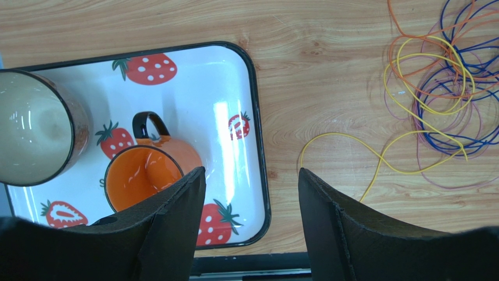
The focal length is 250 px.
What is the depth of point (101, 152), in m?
0.35
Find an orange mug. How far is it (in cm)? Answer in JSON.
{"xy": [149, 165], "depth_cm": 33.5}
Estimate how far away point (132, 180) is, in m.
0.31
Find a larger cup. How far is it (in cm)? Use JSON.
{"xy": [44, 119], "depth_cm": 32.7}
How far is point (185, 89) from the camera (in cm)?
32.8
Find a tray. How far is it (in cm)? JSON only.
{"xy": [193, 85], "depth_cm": 32.7}
